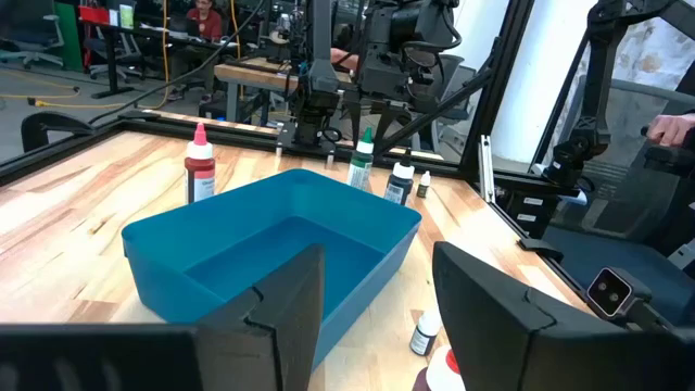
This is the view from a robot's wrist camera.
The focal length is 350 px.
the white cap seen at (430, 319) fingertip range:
0.21 meters
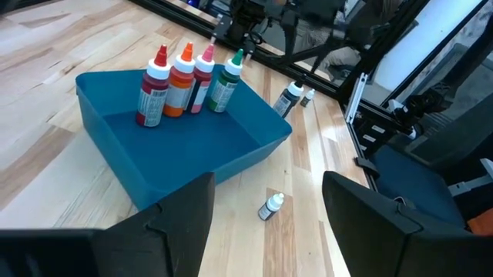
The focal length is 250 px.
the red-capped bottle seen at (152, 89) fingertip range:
0.26 meters
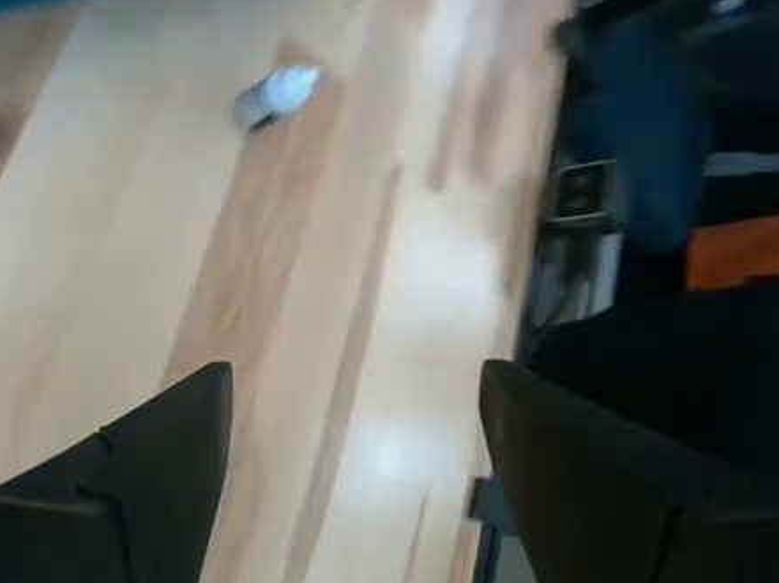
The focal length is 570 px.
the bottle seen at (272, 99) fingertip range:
0.18 meters
